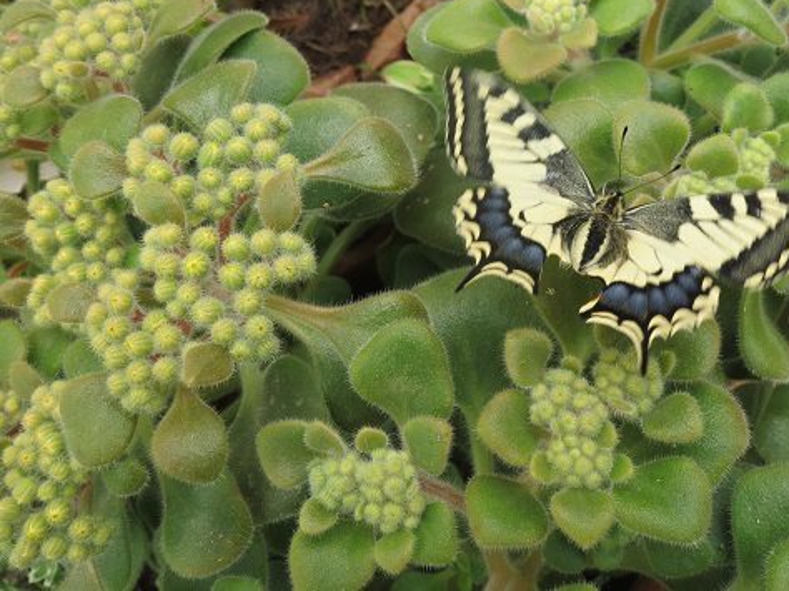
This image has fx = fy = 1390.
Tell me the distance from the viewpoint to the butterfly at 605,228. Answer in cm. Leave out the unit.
25.8
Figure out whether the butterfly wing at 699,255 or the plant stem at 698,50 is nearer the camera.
butterfly wing
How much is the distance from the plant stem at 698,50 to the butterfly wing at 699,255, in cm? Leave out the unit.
8.3
